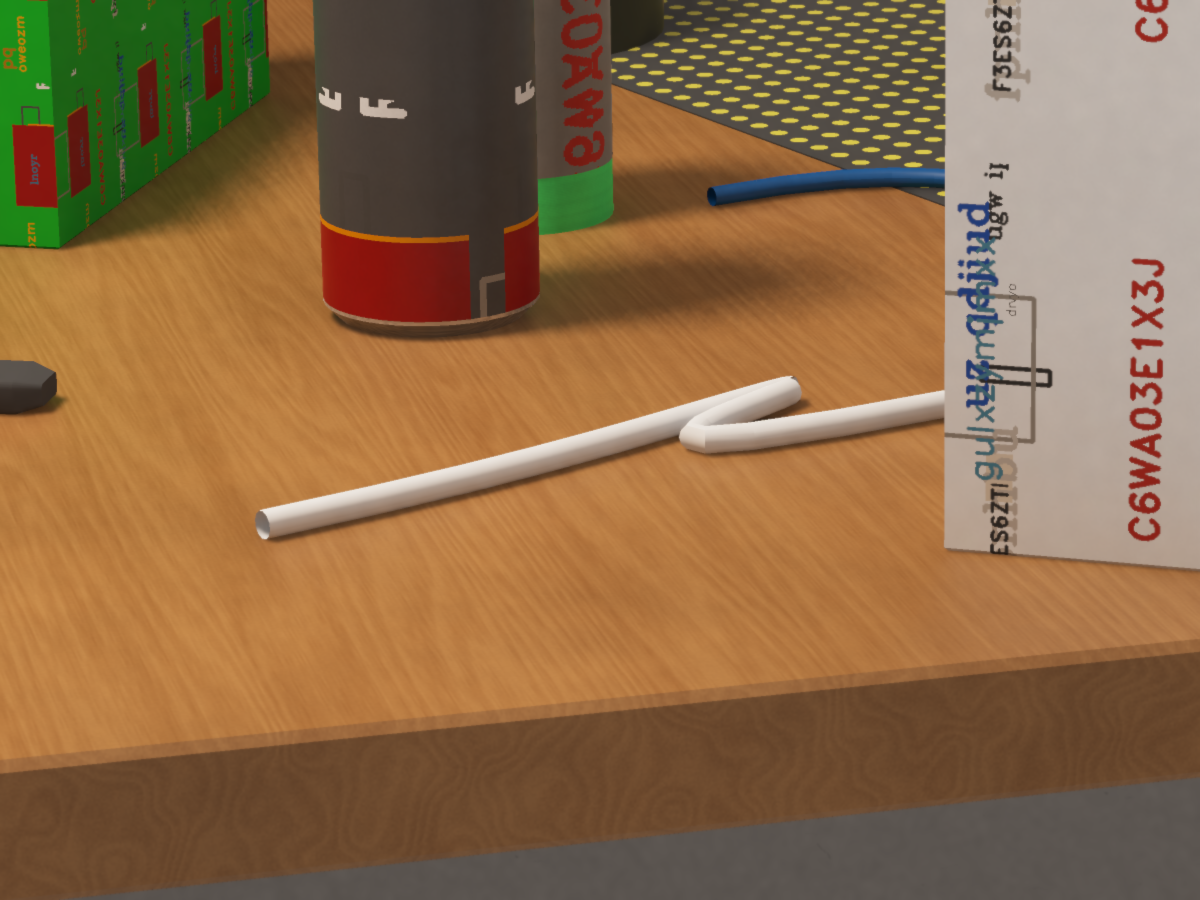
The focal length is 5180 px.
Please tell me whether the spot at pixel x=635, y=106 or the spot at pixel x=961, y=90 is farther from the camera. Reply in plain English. The spot at pixel x=635, y=106.
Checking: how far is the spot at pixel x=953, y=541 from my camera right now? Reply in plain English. 108.6cm or so.
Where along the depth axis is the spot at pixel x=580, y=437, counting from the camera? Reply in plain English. Its depth is about 114.8cm.
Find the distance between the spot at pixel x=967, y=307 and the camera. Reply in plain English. Approximately 107.0cm.
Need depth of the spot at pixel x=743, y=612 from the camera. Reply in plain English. Depth: 105.2cm.
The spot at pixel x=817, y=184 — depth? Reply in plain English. About 137.2cm from the camera.
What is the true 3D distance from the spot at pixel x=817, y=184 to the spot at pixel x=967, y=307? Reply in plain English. Close to 30.5cm.
